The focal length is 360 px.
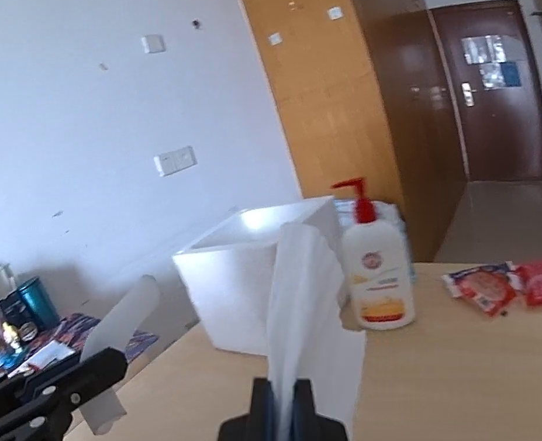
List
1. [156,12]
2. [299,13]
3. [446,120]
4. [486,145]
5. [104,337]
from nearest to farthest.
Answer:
[104,337], [156,12], [299,13], [446,120], [486,145]

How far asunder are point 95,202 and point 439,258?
6.492 feet

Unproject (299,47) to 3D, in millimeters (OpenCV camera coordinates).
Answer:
(133, -896, 1678)

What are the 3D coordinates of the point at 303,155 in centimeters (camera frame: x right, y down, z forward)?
(17.2, -35.1, 190.9)

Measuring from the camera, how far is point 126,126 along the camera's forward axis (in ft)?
3.97

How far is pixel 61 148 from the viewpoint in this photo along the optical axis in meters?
1.01

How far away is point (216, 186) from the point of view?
1533 mm

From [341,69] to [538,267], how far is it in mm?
1454

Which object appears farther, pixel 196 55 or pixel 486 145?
pixel 486 145

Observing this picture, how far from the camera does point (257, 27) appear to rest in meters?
1.75

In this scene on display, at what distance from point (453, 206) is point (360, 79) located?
5.541ft

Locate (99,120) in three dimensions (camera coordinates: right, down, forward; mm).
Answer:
(-592, -377, 1125)

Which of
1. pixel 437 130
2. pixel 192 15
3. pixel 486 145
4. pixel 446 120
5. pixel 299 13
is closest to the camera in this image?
pixel 192 15

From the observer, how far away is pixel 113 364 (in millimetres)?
157

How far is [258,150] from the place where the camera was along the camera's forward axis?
1.76 metres

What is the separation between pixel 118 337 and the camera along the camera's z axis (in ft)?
0.57

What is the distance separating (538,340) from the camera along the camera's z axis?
1.007 ft

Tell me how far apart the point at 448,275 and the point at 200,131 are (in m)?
1.23

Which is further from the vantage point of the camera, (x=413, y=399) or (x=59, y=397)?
(x=413, y=399)

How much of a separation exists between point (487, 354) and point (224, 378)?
0.33 m

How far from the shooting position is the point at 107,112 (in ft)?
3.78

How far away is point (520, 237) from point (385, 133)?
1.37 m

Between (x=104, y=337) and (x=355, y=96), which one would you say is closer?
(x=104, y=337)
